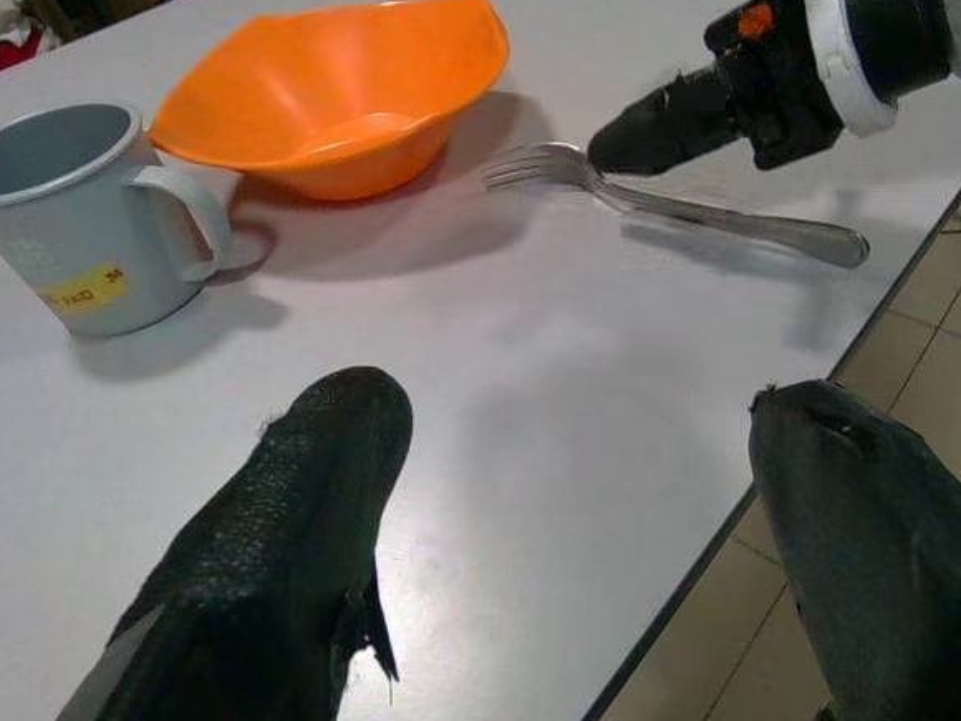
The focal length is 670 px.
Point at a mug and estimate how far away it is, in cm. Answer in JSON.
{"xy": [85, 217], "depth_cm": 25.8}
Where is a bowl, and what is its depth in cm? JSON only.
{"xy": [342, 83], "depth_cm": 40.0}
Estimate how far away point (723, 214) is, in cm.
30.5
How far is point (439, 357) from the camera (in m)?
0.275
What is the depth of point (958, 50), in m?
0.195
